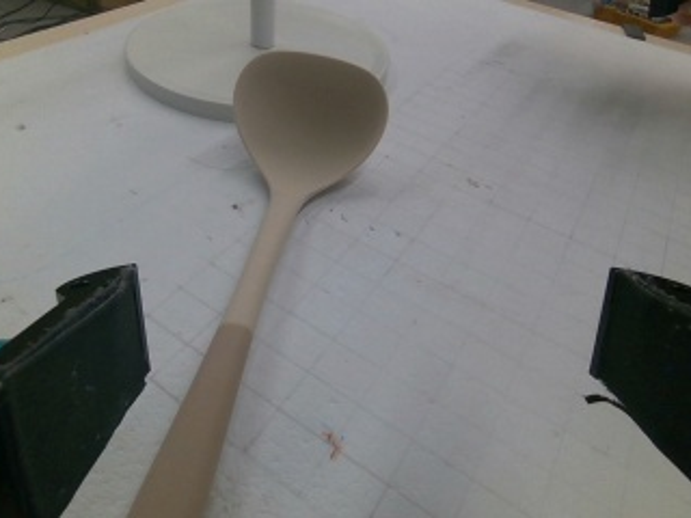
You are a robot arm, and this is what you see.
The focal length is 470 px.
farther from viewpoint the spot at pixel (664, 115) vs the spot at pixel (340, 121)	the spot at pixel (664, 115)
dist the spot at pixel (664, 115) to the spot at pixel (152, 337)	43.6 centimetres
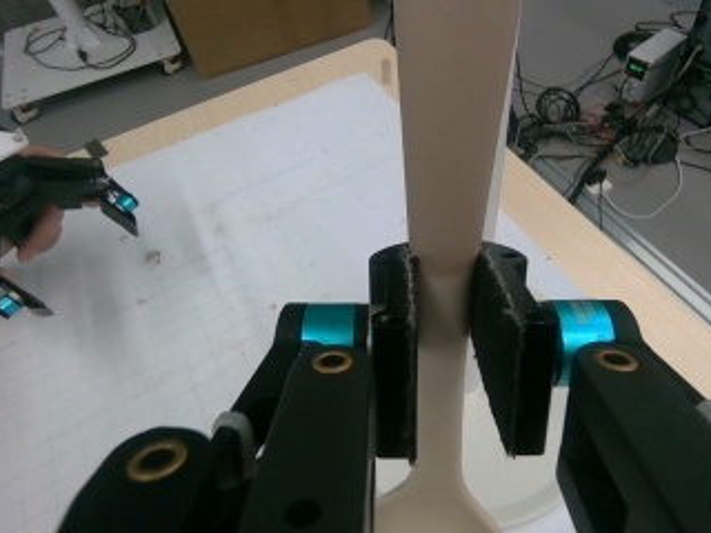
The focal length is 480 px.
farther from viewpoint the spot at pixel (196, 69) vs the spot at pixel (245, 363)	the spot at pixel (196, 69)
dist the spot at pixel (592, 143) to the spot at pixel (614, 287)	119.5 centimetres
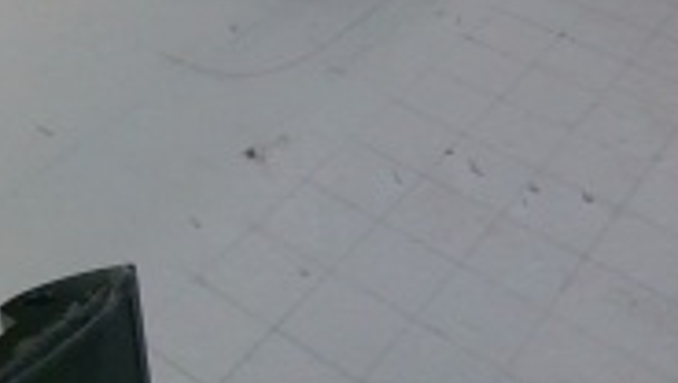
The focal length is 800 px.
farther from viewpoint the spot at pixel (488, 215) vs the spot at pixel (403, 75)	the spot at pixel (403, 75)
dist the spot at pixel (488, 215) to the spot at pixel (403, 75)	6.1 centimetres
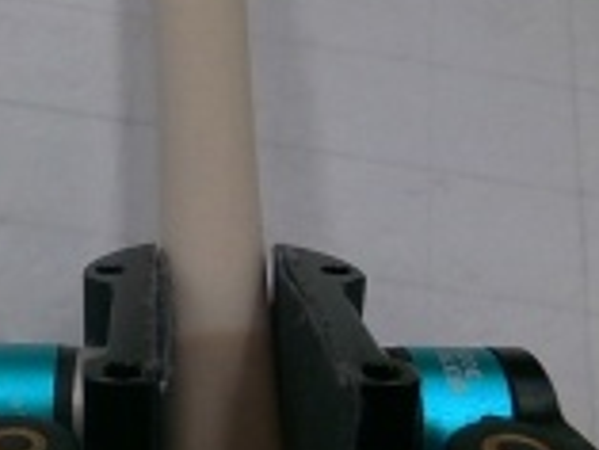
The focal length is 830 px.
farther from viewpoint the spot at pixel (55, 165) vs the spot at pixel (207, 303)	the spot at pixel (55, 165)
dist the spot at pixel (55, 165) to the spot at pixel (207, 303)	4.3 centimetres
